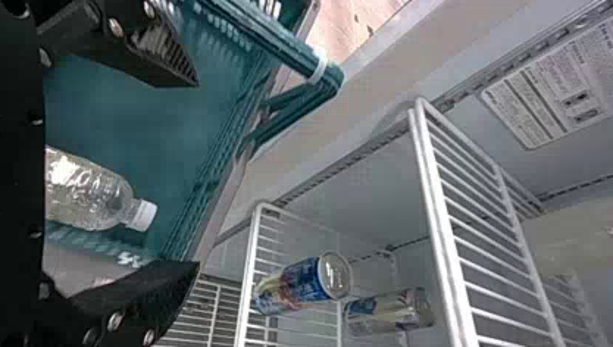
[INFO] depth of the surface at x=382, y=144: 37 cm.
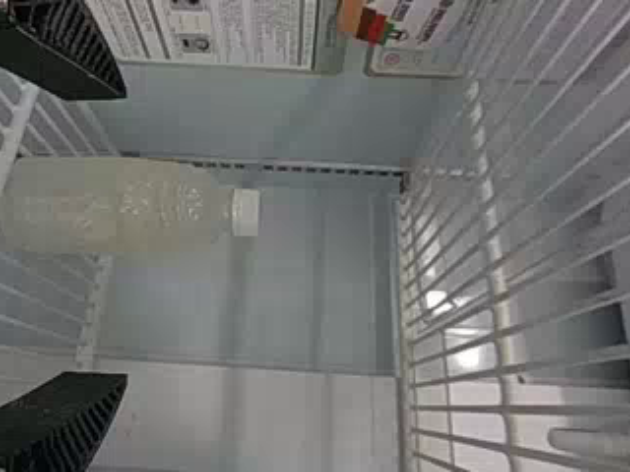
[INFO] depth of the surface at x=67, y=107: 31 cm.
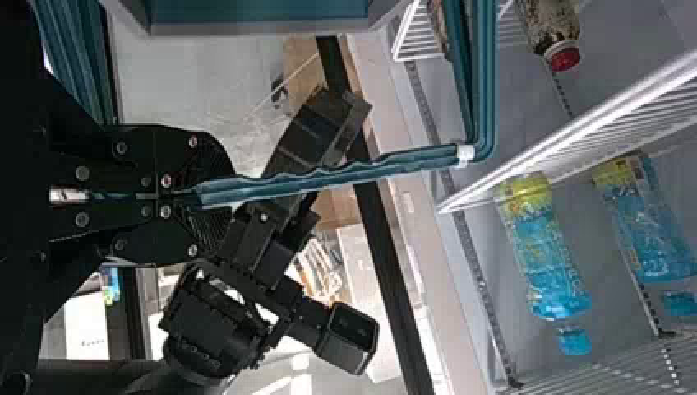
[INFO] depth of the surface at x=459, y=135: 67 cm.
